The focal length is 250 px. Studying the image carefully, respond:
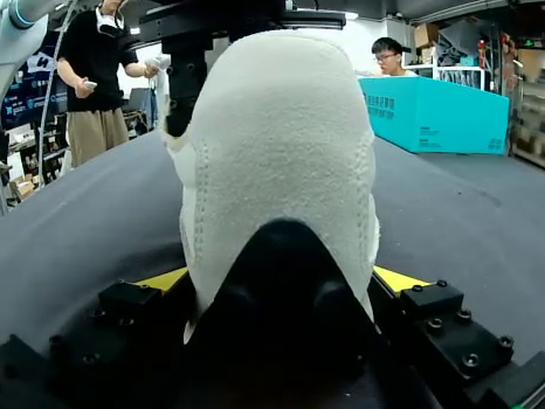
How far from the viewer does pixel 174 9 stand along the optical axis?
9.2 centimetres

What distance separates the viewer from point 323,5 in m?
3.584

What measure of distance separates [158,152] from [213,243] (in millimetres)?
426

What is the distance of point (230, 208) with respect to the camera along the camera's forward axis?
8.0 cm

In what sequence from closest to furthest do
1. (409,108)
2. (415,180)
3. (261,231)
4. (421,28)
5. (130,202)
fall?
(261,231) < (130,202) < (415,180) < (409,108) < (421,28)

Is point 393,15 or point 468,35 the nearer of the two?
point 468,35

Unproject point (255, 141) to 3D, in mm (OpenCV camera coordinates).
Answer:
(-6, -20, 77)

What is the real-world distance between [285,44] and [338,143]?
0.139ft

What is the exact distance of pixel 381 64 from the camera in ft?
4.366

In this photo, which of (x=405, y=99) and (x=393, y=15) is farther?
(x=393, y=15)

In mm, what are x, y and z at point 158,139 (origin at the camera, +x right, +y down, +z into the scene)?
(-297, -162, 572)

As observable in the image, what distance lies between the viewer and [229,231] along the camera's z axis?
0.081 m

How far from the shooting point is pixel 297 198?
0.078m

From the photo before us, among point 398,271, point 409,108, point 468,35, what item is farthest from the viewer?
point 468,35

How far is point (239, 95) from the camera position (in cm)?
7.7

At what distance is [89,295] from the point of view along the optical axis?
116 millimetres

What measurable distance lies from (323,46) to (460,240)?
0.176 meters

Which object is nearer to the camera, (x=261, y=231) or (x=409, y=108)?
(x=261, y=231)

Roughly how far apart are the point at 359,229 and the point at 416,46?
18.119ft

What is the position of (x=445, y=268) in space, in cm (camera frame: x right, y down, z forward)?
(11.3, 4.5, 13.0)

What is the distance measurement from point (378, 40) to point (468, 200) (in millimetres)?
1614

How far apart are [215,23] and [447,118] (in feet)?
1.443

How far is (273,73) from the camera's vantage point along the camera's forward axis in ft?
0.253
